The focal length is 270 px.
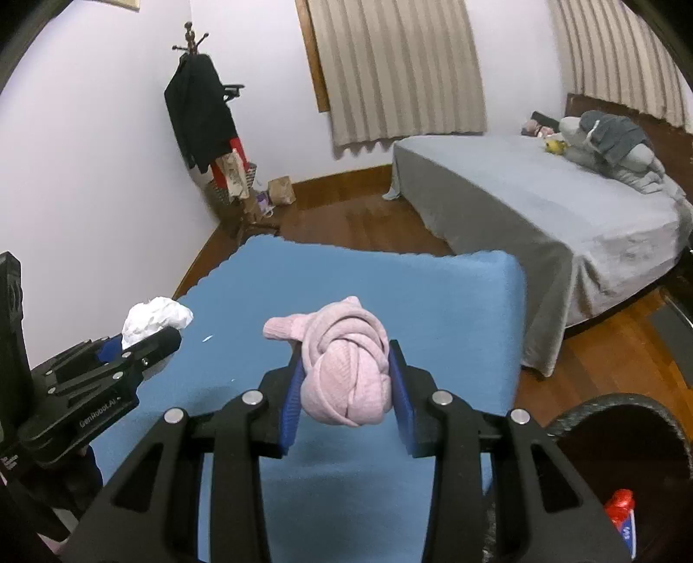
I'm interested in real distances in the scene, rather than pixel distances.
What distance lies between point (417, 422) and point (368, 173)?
253.3 centimetres

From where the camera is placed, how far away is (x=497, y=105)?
6.475 feet

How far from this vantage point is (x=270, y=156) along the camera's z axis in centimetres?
221.0

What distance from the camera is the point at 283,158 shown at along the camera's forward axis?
2.24 m

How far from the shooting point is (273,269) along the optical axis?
51.5 centimetres

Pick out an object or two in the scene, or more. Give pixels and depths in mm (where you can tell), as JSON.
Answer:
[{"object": "wooden floor", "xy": [355, 221], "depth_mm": 1862}, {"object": "dark bin", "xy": [623, 433]}, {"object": "white wad", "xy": [156, 318], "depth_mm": 152}, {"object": "pink knotted cloth ball", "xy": [346, 372], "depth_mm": 100}]

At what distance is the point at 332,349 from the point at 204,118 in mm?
1642

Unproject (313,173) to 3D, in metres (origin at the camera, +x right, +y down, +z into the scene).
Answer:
(-0.332, -1.056, 2.370)

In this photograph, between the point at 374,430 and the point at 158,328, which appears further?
the point at 374,430

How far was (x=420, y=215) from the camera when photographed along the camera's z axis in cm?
167.0

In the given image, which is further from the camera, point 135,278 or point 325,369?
point 135,278

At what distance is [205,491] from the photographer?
0.608 feet

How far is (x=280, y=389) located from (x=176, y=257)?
152.5 cm

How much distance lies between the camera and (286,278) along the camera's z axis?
0.48 meters

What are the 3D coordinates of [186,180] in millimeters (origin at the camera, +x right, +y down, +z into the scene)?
(-1079, -692, 1428)

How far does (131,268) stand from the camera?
87.8cm

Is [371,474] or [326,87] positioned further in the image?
[326,87]

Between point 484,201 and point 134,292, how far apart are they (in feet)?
4.91
